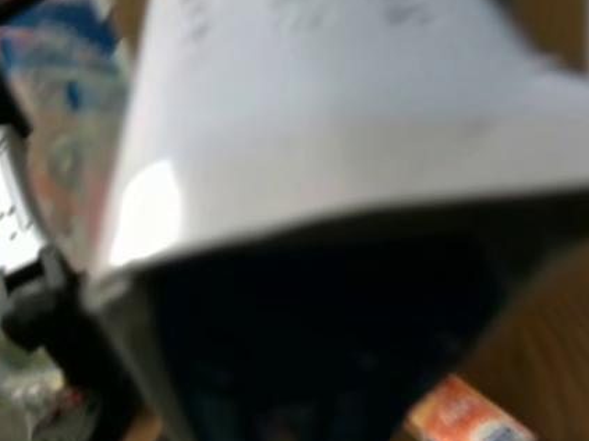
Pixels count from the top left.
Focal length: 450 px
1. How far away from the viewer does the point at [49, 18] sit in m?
0.844 meters
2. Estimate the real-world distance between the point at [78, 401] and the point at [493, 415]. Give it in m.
0.391 meters
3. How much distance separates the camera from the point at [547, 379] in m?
0.368 meters
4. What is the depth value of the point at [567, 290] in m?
0.441 meters
